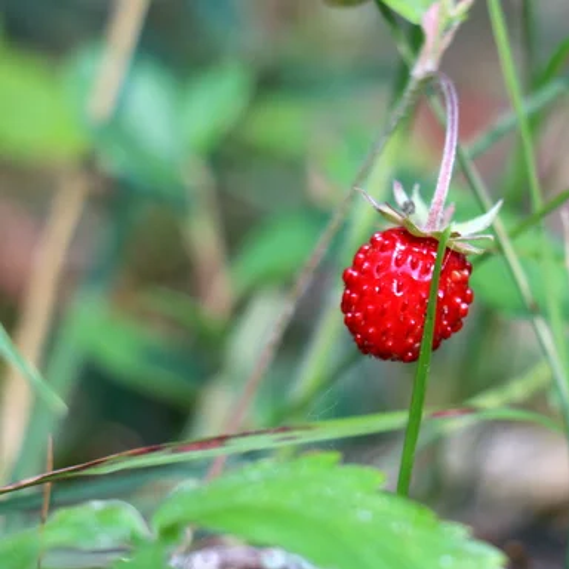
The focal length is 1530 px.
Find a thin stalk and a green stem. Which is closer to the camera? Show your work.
Thin stalk: pixel (313, 265), depth: about 15.1 cm
Green stem: pixel (421, 375), depth: about 12.1 cm
Depths: 12.1 < 15.1
Closer: green stem
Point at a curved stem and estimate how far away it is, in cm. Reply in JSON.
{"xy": [446, 156], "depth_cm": 13.2}
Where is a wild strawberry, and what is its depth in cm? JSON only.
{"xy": [412, 265], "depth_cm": 13.6}
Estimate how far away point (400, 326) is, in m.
0.136
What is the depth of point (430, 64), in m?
0.143
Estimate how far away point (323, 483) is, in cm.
11.0
